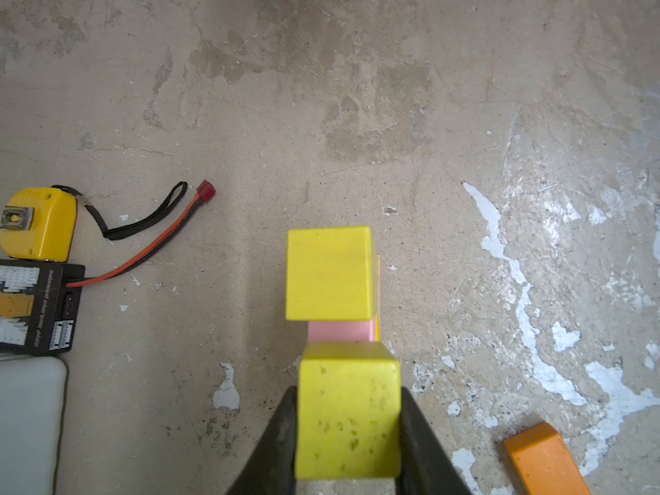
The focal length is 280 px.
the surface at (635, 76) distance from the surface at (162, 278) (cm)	36.5
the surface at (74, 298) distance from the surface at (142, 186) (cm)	10.3
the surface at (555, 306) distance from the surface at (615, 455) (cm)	8.1
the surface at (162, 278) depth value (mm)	236
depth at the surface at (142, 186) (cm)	25.3
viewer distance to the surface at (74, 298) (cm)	24.8
